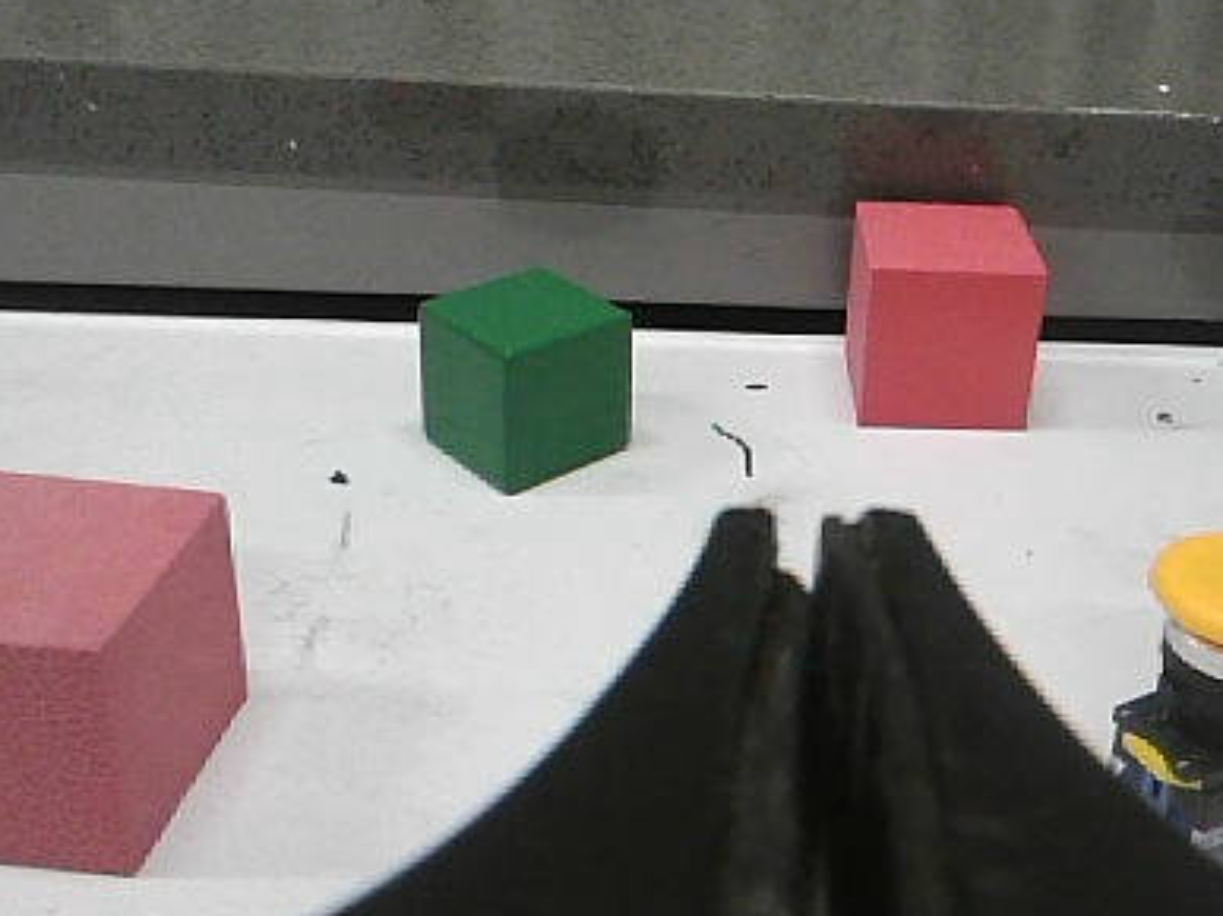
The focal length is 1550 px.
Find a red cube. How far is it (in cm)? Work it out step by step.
Position in the image: (33, 664)
Edge pixels: (12, 859), (50, 479)
Size in the image = √((50 − 12)² + (859 − 479)²) = 382 px
Actual size ≈ 8.1 cm
Depth = focal length × actual size / size in the image = 1550 × 8.1 / 382 = 32.9 cm
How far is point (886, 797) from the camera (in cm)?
8.4
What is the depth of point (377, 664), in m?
0.398
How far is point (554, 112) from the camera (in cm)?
55.2
